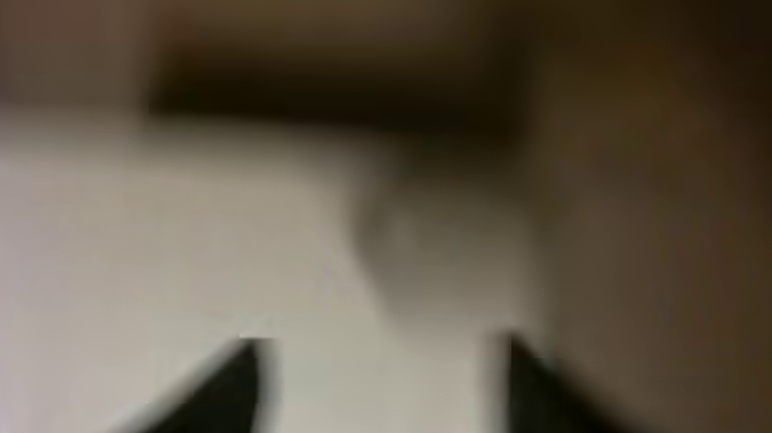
Would moving the gripper 0.08 m in its pointing direction leave it still before the container at (91, 262)?
Answer: Yes.
Where's the container at (91, 262) relative to the claw, left or right?
Answer: Left.
